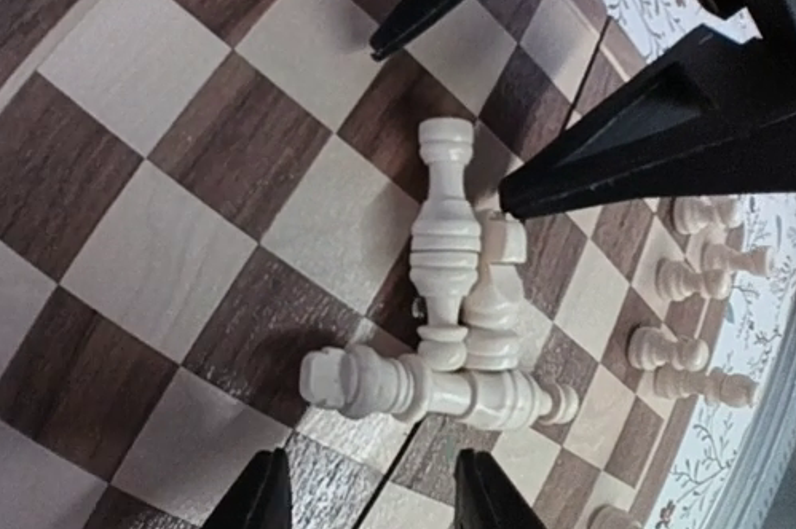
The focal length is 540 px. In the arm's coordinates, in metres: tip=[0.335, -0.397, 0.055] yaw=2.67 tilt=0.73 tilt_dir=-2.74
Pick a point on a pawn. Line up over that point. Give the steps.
Pawn: at (654, 349)
Spot straight below the gripper: (319, 435)
Gap right in the picture ≈ 0.120 m
Gap up in the picture ≈ 0.007 m
Picture right, in the arm's axes = (cos(yaw), sin(yaw)) = (cos(2.67), sin(2.67)) = (-0.891, 0.454)
Picture up, in the arm's axes = (-sin(yaw), cos(yaw)) = (-0.454, -0.891)
Move = gap right · picture right + gap up · picture up = 0.120 · (-0.891, 0.454) + 0.007 · (-0.454, -0.891) = (-0.110, 0.048) m
Goal = tip + move = (0.335, -0.397) + (-0.110, 0.048) = (0.225, -0.349) m
Distance to move = √((-0.110)² + 0.048²) = 0.120 m
Lined up to begin with (within 0.02 m)? 0.120 ≥ 0.02, so no
